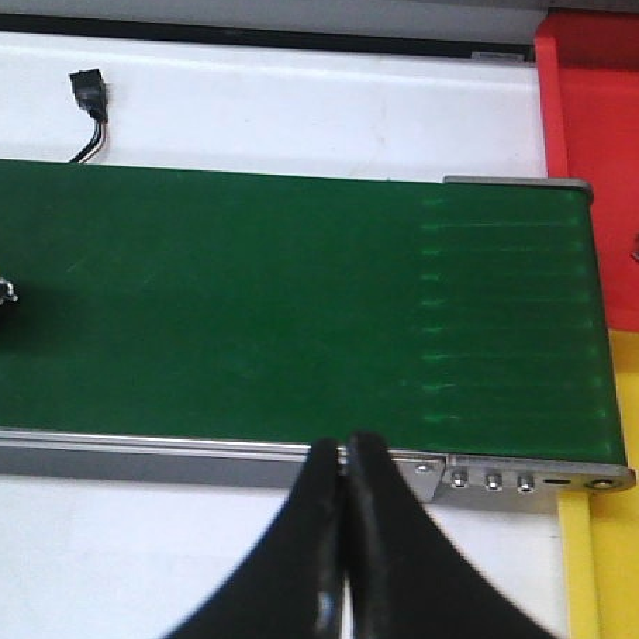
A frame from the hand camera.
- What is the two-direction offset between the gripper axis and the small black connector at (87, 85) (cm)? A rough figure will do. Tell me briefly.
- Go 18 cm left and 4 cm up.
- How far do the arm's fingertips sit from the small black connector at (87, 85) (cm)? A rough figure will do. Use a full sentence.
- From the fingertips, the distance to the small black connector at (87, 85) comes to 44 cm.
